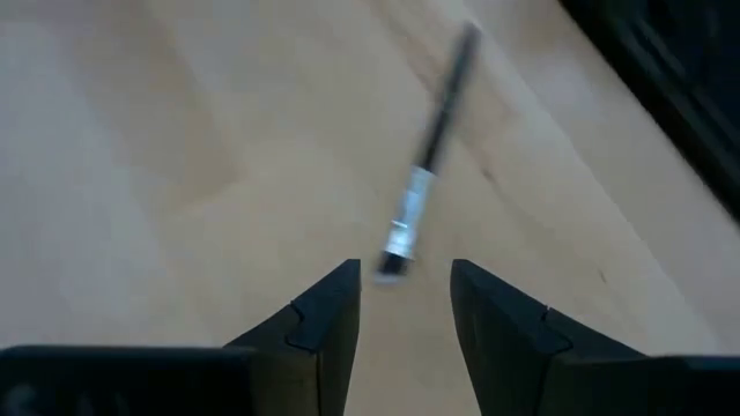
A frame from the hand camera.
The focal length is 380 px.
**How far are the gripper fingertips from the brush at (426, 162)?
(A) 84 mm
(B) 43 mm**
(A) 84 mm

